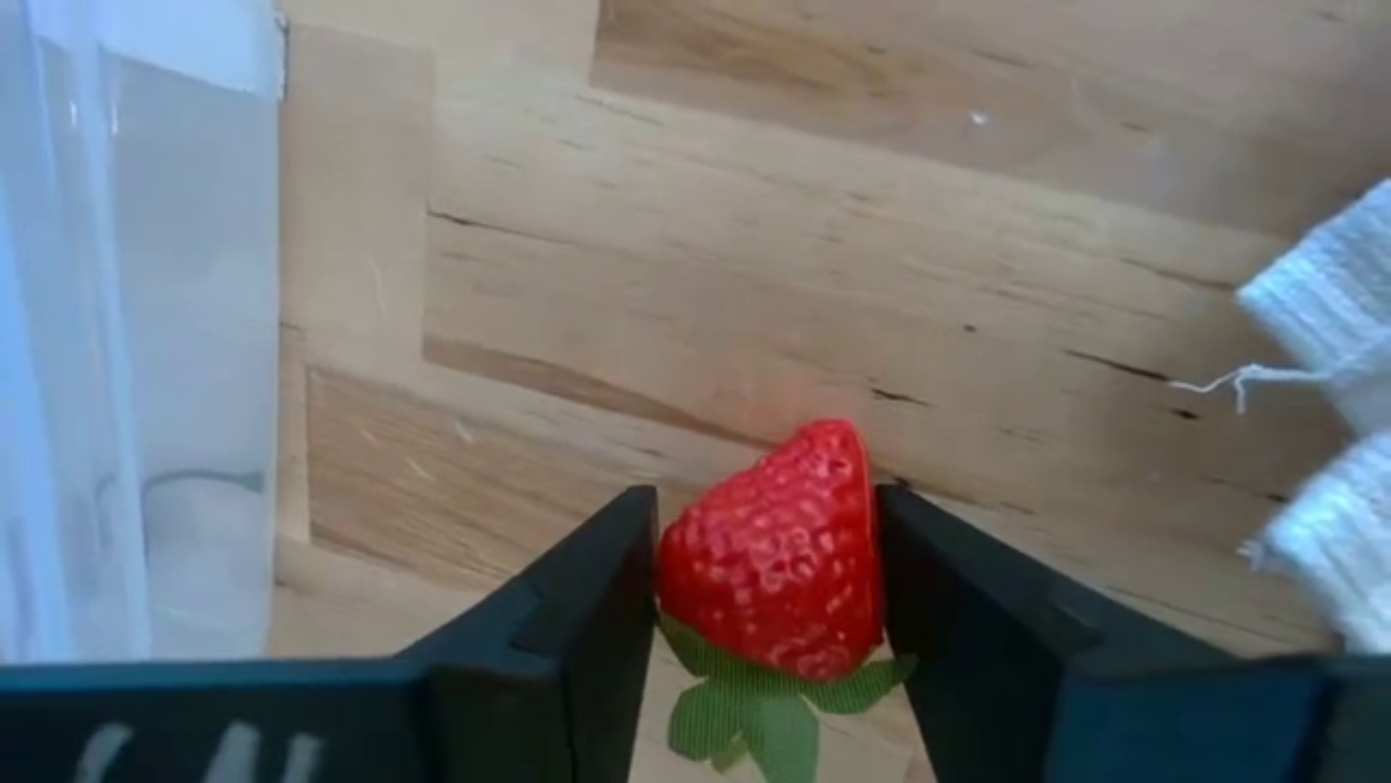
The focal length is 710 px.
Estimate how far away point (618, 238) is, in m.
0.100
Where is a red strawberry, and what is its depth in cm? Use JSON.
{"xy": [770, 583], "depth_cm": 8.9}
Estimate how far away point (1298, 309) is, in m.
0.082
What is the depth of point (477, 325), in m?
0.108
